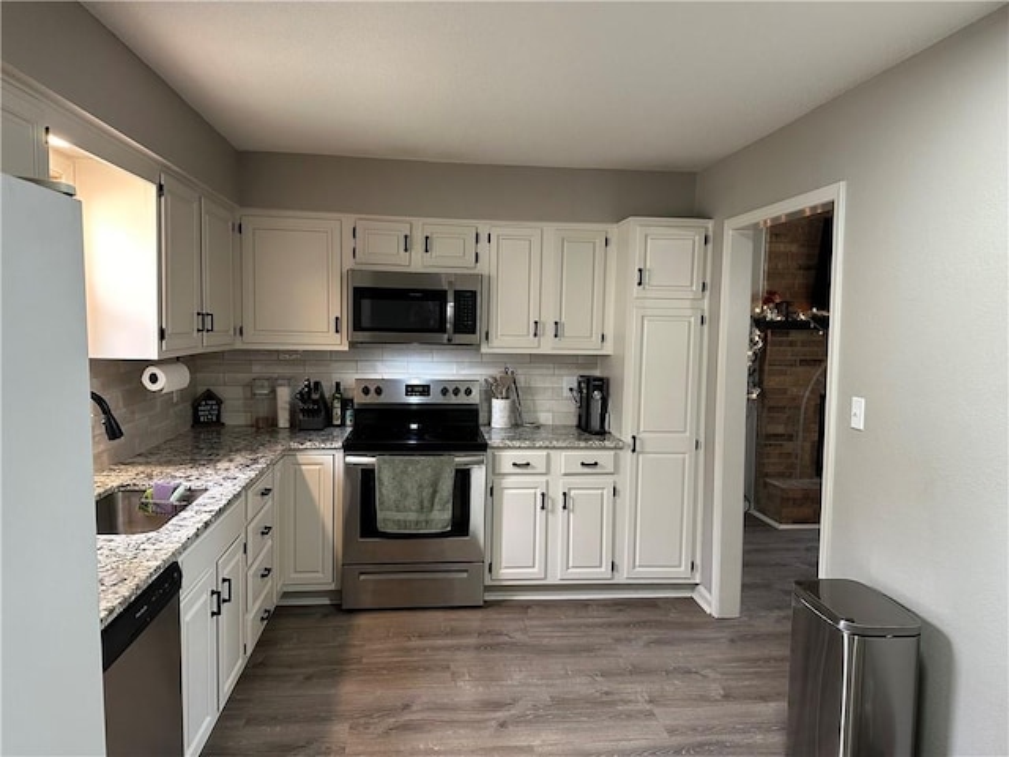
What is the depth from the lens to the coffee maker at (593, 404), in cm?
388.1
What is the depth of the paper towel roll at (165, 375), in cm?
268.0
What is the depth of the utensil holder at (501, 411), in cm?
393.0
